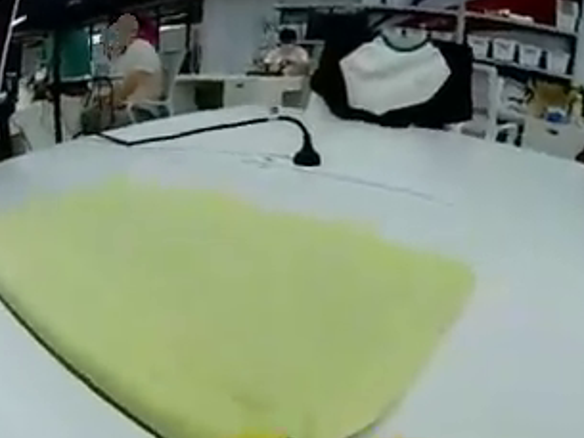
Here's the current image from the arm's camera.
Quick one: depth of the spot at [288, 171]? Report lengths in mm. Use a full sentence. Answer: From the lens, the spot at [288, 171] is about 504 millimetres away.
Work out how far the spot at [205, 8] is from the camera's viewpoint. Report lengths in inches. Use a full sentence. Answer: The distance from the camera to the spot at [205, 8] is 235.5 inches.
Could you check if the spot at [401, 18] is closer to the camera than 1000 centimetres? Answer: Yes
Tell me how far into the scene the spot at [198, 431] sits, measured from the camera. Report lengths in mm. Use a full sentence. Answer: Relative to the camera, the spot at [198, 431] sits at a depth of 139 millimetres.
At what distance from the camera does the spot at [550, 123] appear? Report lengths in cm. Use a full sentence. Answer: The camera is separated from the spot at [550, 123] by 224.7 centimetres.
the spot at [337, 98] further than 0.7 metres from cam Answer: Yes
